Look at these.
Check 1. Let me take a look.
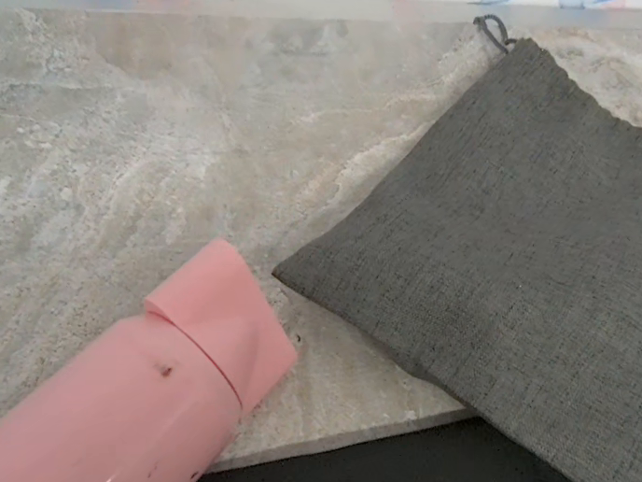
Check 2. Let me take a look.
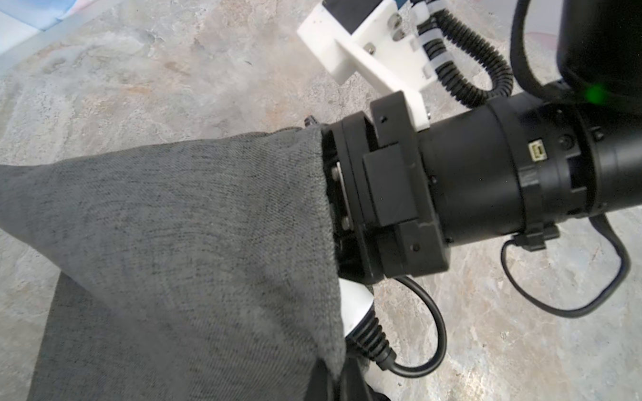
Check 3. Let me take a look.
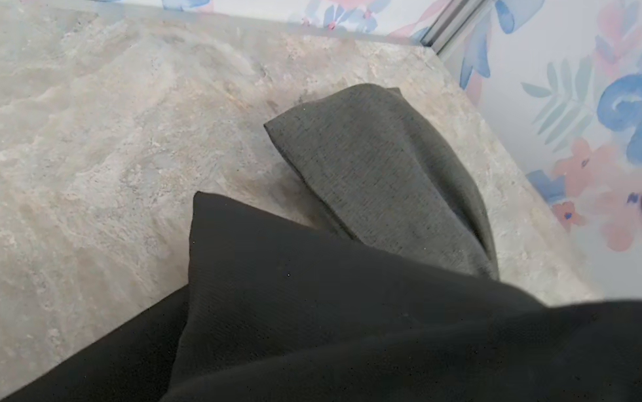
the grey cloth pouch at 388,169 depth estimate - 36.7 cm.
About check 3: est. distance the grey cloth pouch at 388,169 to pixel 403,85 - 27.7 cm.
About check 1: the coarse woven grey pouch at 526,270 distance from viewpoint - 32.0 cm.
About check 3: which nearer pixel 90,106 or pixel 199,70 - Pixel 90,106.
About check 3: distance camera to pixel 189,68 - 40.0 cm.
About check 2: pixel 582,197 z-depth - 10.9 cm.
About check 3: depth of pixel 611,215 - 66.8 cm.
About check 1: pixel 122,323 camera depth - 26.1 cm.
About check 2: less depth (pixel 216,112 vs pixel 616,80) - Pixel 616,80.
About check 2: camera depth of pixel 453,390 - 26.8 cm.
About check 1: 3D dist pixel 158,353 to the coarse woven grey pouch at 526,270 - 18.6 cm.
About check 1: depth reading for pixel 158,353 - 24.7 cm.
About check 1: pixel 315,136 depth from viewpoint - 38.8 cm.
